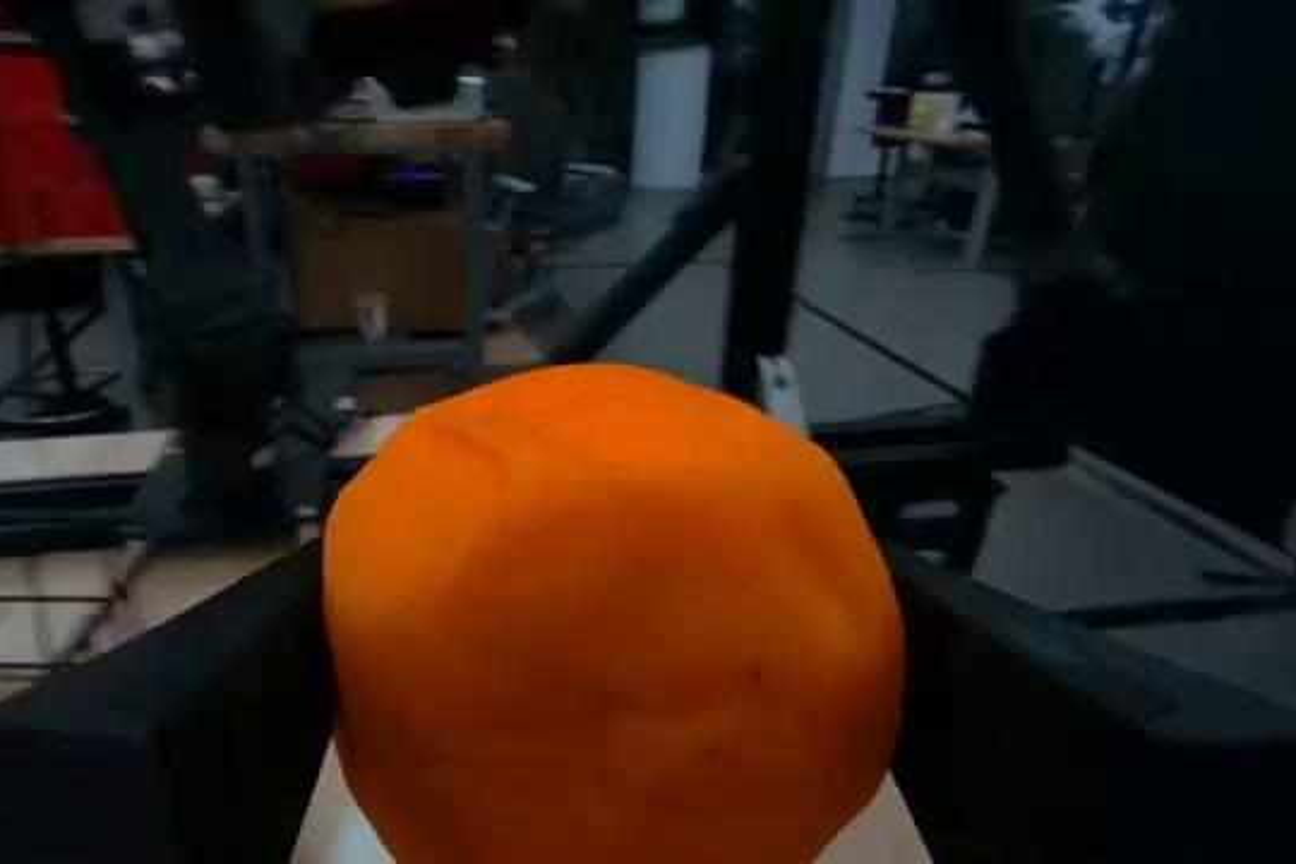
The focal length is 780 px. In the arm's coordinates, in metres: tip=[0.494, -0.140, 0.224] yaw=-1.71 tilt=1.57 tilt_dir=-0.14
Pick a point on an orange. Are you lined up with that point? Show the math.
Orange: pixel (608, 610)
Where the gripper would land if it went straight down: (608, 575)
Gap right in the image: about -0.002 m
Gap up in the image: about -0.026 m
Image right, in the arm's axes = (cos(yaw), sin(yaw)) = (cos(-1.71), sin(-1.71)) = (-0.139, -0.990)
Image up, in the arm's axes = (-sin(yaw), cos(yaw)) = (0.990, -0.139)
Move = gap right * image right + gap up * image up = -0.002 * (-0.139, -0.990) + (-0.026) * (0.990, -0.139) = (-0.025, 0.006) m
Target = tip + move = (0.494, -0.140) + (-0.025, 0.006) = (0.469, -0.134) m
Distance to move = sqrt((-0.025)^2 + 0.006^2) = 0.026 m
Lined up (within 0.02 m)? 0.026 >= 0.02, so no
